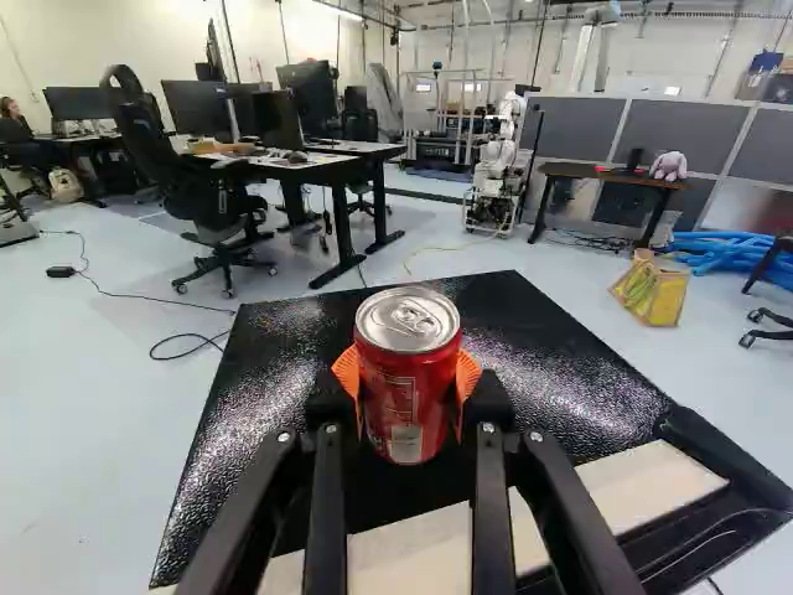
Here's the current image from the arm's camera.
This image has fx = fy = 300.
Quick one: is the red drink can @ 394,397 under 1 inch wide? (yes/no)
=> No
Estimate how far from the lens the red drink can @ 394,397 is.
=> Estimated at 6.3 inches.
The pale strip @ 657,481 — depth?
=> Around 9.3 inches.
